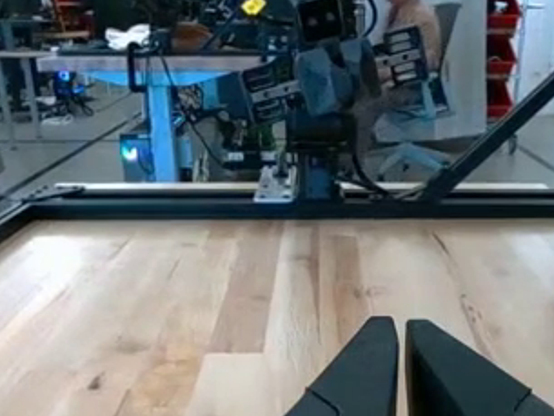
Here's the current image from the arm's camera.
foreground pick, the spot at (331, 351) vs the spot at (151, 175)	the spot at (331, 351)
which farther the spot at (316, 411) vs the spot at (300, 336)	the spot at (300, 336)
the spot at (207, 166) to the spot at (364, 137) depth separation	1929 millimeters
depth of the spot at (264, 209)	744 millimeters
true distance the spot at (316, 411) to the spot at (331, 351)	387 millimeters
